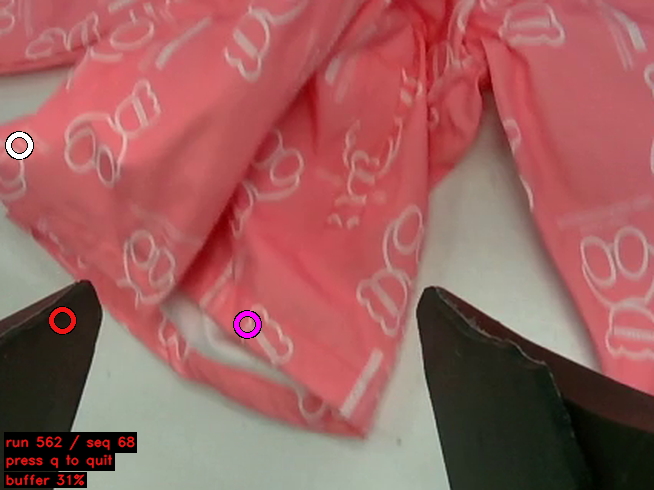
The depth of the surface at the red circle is 12.1 cm.
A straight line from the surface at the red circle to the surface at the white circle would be 25.8 cm long.
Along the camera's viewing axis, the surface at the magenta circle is 33.2 cm out.
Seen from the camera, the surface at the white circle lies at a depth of 33.5 cm.
